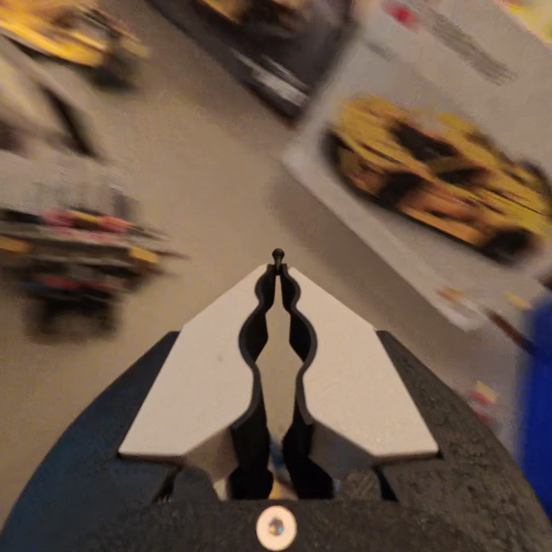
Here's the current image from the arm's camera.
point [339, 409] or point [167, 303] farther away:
point [167, 303]
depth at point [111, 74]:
33.8 centimeters
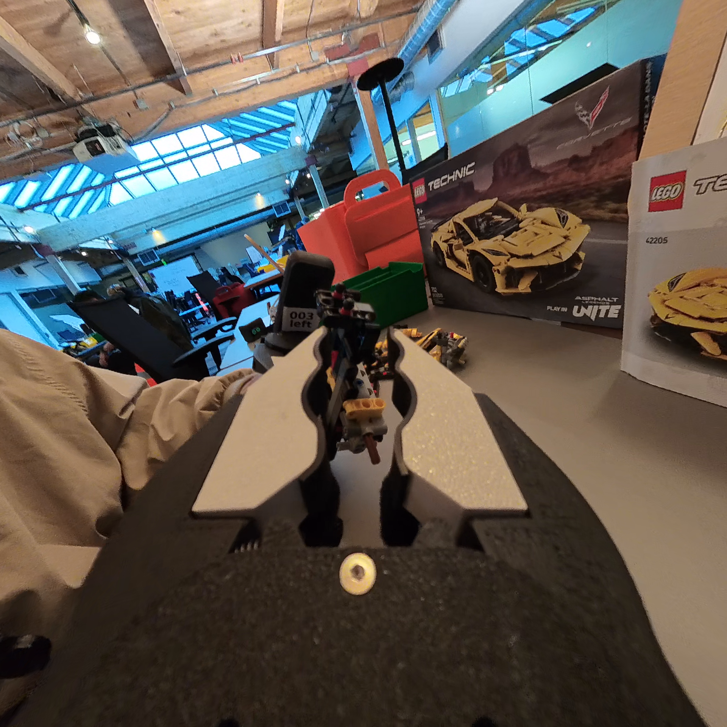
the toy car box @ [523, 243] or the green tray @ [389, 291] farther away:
the green tray
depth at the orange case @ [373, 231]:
82.0 centimeters
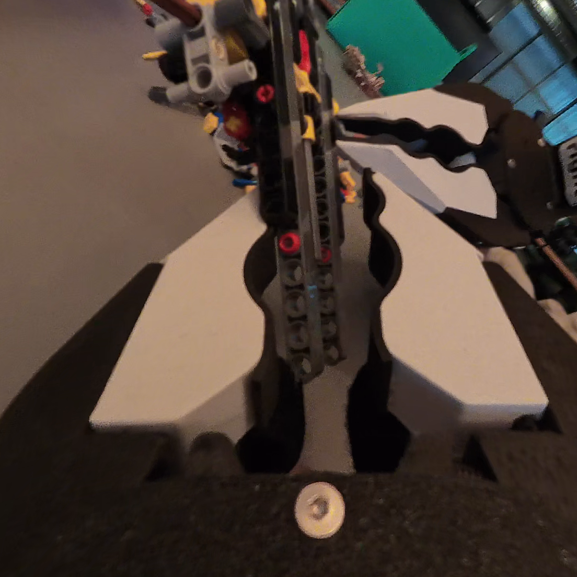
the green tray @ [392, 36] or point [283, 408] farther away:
the green tray @ [392, 36]
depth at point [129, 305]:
8.8 centimeters
